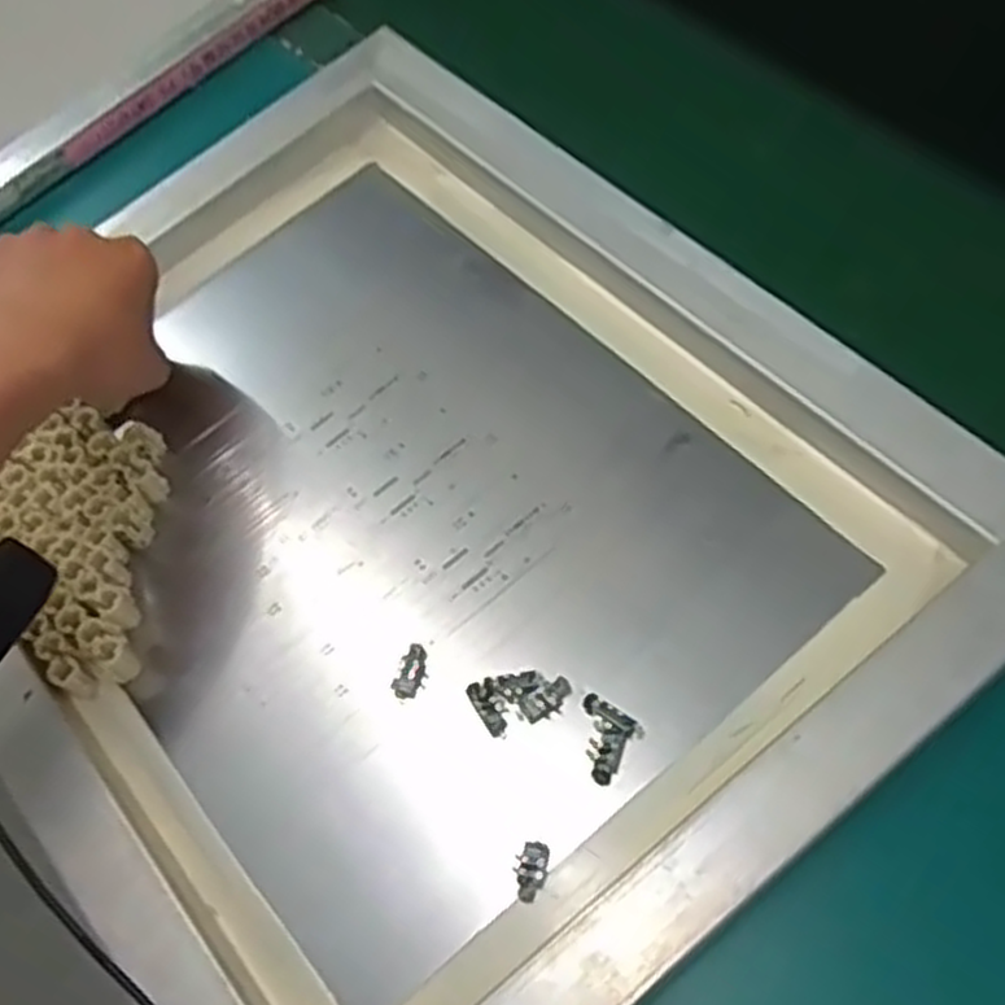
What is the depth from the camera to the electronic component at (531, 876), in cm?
40.5
